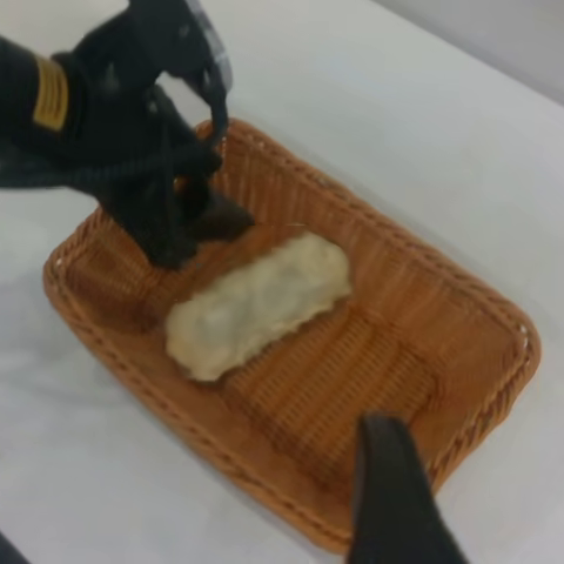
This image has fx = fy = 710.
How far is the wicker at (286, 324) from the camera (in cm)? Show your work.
True size ≈ 20.5 cm
Edge pixels: (194, 449), (372, 209)
Size in the image = √((372 - 194)² + (449 - 209)²) = 299 px
Depth = focal length · true size / size in the image = 710 · 20.5 / 299 = 48.7 cm
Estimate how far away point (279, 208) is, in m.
0.551
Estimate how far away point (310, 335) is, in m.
0.540
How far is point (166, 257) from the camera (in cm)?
43.9
